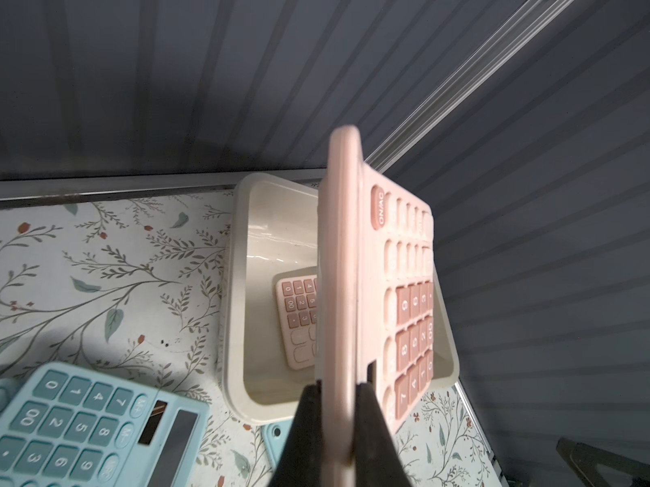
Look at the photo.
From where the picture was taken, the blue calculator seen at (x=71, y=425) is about 22.7 cm away.
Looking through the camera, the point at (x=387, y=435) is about 7.1 cm away.
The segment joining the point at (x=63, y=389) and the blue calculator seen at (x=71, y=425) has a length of 2.8 cm.
